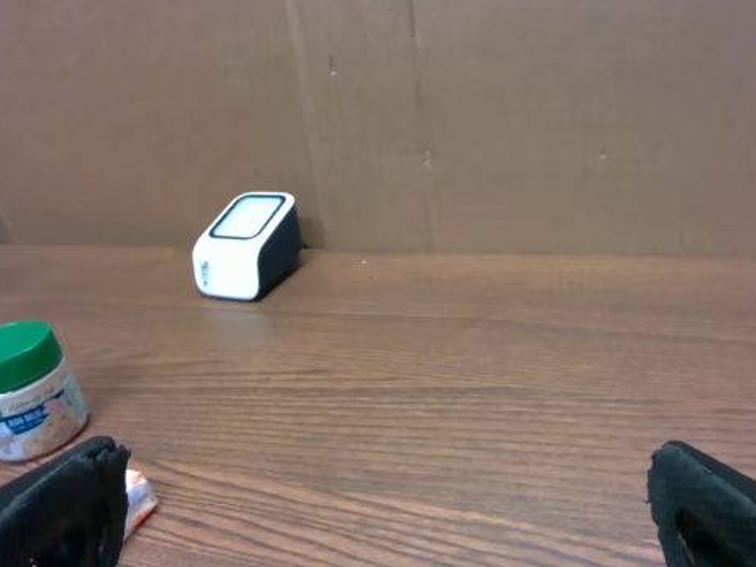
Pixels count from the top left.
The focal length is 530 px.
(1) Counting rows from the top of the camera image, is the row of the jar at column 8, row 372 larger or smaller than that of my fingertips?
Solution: Smaller.
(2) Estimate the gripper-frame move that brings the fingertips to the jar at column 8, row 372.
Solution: 267 mm left, 135 mm down and 218 mm forward.
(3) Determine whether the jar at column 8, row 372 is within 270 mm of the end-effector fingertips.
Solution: No.
